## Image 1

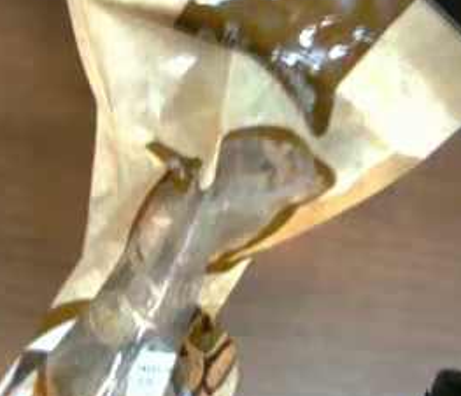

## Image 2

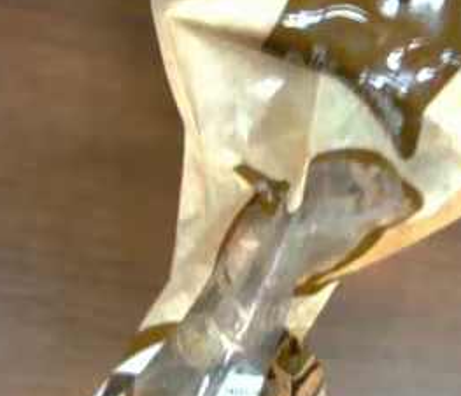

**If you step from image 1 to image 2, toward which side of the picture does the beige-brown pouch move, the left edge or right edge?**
right edge

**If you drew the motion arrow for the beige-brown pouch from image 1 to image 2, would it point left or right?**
right

